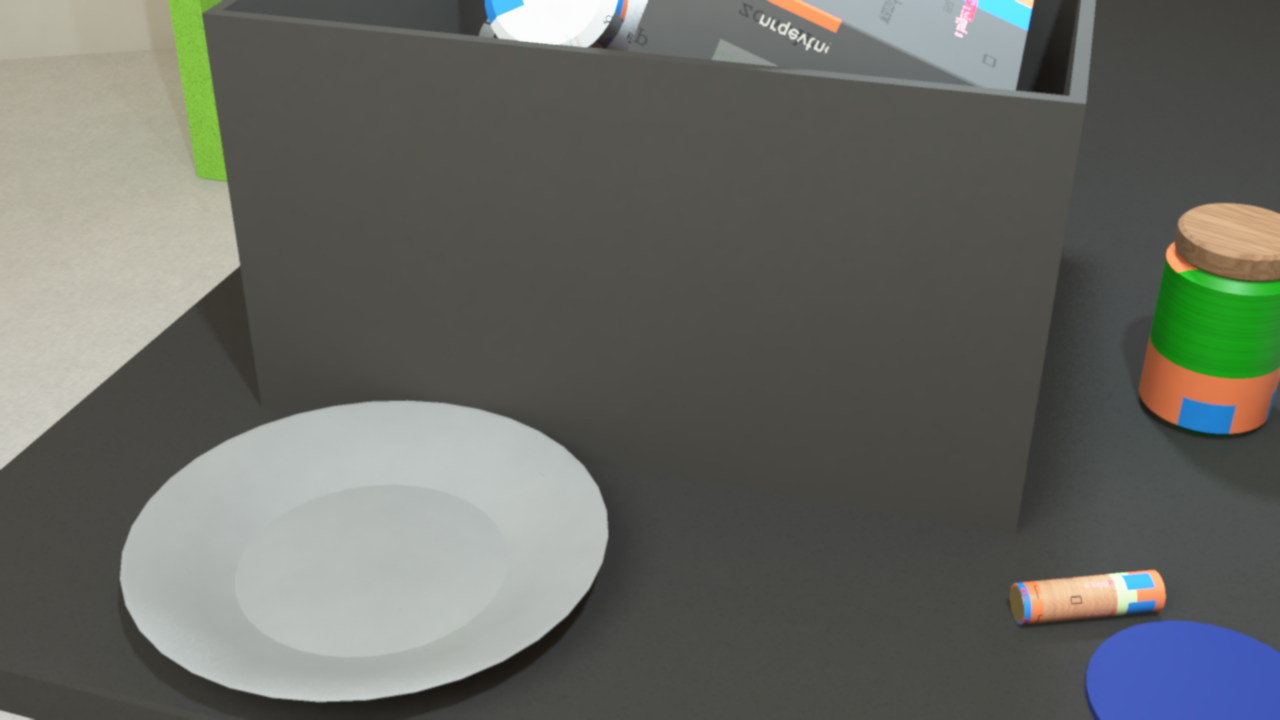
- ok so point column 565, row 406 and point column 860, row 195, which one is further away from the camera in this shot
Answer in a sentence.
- Ranking point column 565, row 406 and point column 860, row 195 by depth, the farther comes out as point column 565, row 406.
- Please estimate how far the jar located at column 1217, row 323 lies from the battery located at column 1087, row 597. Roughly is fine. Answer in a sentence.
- The segment joining the jar located at column 1217, row 323 and the battery located at column 1087, row 597 has a length of 18 centimeters.
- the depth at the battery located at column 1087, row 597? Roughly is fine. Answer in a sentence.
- The z-distance from the camera to the battery located at column 1087, row 597 is 67 centimeters.
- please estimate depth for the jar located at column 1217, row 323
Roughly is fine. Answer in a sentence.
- The range from the camera to the jar located at column 1217, row 323 is 77 centimeters.
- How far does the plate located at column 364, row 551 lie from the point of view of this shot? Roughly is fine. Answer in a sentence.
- In this image, the depth of the plate located at column 364, row 551 is roughly 72 centimeters.
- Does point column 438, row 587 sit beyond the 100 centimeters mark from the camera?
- no
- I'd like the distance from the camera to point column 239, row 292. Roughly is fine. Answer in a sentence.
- Point column 239, row 292 is at a depth of 94 centimeters.
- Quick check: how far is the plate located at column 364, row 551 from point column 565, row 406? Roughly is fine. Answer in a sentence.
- The distance from the plate located at column 364, row 551 to point column 565, row 406 is 13 centimeters.
